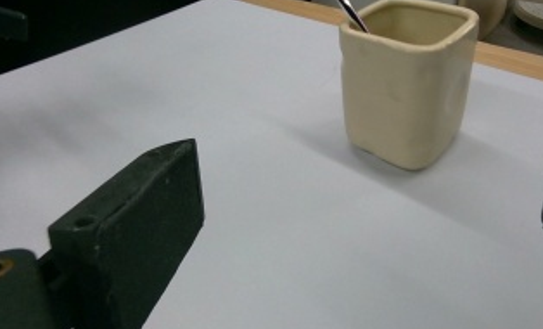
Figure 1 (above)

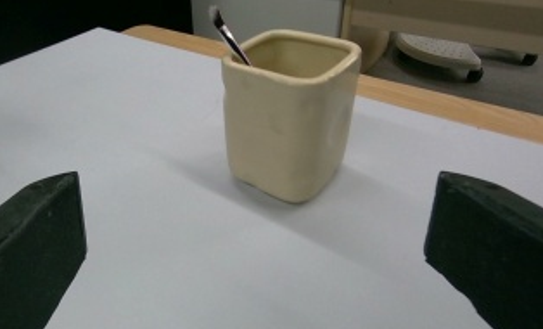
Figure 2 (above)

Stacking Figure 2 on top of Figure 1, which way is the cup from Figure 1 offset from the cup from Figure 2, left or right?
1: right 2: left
1
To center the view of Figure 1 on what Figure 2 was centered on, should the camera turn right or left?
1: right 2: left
1
